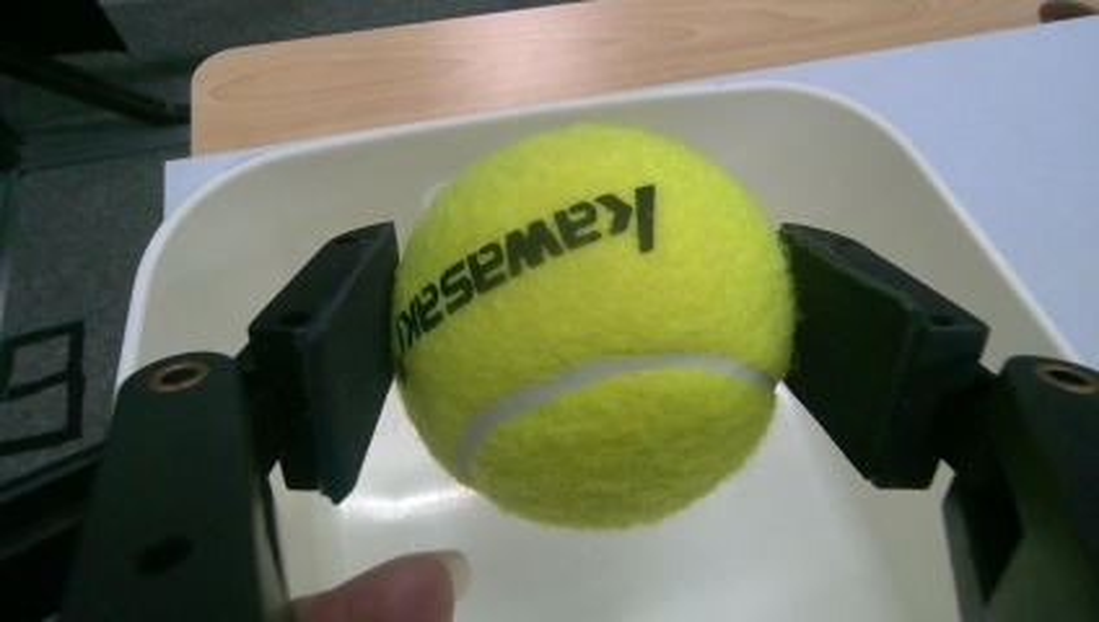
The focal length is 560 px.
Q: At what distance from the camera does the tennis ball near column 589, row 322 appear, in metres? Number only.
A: 0.078
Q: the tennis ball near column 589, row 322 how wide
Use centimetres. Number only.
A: 6.6
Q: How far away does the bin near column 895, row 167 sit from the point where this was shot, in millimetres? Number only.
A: 157
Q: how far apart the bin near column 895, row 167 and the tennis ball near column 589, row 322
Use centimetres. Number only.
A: 12.8
